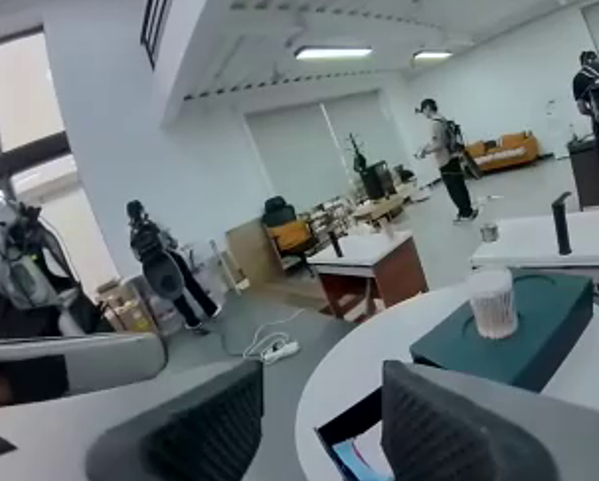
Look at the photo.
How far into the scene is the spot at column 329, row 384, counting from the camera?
0.52 meters
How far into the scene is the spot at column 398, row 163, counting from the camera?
6.37 meters
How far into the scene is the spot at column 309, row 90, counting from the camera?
5.28 meters
